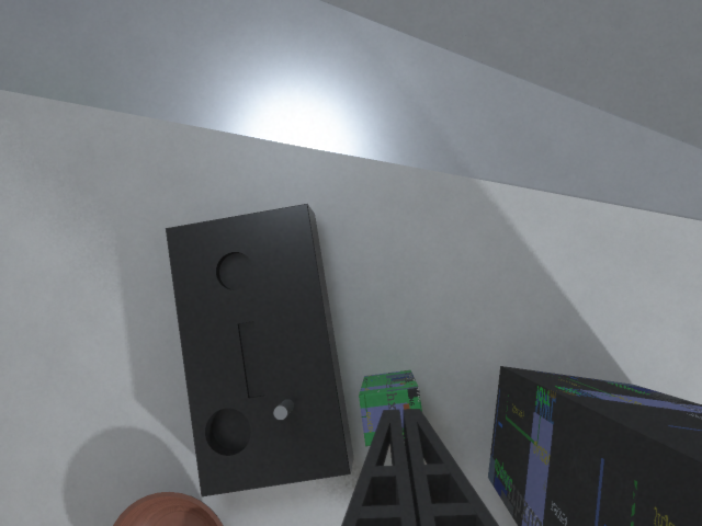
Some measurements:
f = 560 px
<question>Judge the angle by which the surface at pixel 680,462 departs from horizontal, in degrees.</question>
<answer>90°.</answer>
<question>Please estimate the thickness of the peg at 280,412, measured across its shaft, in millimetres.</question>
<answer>8 mm.</answer>
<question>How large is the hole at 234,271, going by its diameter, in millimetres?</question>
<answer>25 mm.</answer>
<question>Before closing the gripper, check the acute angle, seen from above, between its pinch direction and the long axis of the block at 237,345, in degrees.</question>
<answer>83°.</answer>
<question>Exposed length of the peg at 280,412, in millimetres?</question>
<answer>25 mm.</answer>
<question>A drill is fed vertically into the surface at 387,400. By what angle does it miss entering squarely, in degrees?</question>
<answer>0°.</answer>
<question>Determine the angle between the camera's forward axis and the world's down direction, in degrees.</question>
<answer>6°.</answer>
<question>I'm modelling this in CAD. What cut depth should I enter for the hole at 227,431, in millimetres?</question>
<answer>15 mm.</answer>
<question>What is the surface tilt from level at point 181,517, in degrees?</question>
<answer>1°.</answer>
